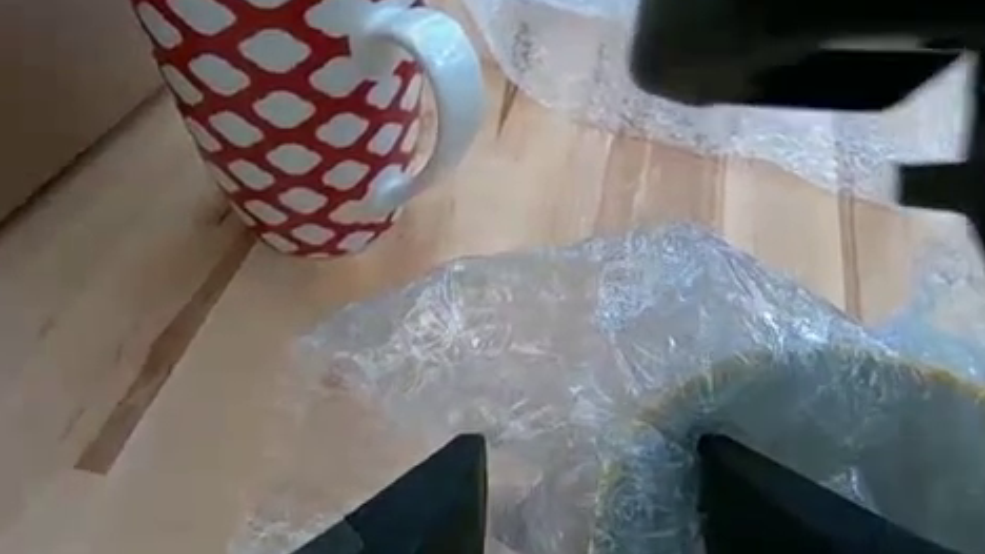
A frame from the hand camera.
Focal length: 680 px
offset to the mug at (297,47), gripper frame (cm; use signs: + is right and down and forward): (-7.0, -6.9, 9.1)
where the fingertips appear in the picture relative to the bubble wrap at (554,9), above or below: below
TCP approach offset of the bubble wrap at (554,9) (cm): 30.0
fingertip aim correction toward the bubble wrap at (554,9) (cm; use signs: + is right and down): (0.0, -10.2)
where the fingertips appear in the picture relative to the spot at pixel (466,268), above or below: below
